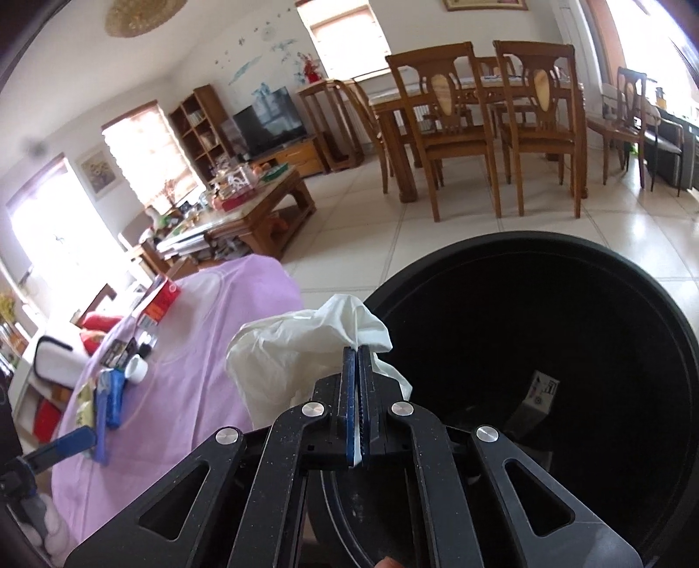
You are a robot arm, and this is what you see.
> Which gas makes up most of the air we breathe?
Nitrogen makes up most of the air we breathe.
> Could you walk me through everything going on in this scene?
A black gripper holds a crumpled white piece of material beside a large, round black container. To the left is a table with a purple cover and assorted small items on it. Behind them is a bright room with wooden furniture, a television and a tiled floor.
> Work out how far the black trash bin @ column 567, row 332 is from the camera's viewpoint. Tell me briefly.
About 8.0 in.
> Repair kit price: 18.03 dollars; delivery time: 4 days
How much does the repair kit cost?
The repair kit costs 18.03 dollars.
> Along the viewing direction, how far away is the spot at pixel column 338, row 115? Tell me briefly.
Close to 102.5 in.
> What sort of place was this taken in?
It looks like a living and dining area in a home.
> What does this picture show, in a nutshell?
It shows a black gripper holding something white and crumpled next to a big black container in a furnished home.
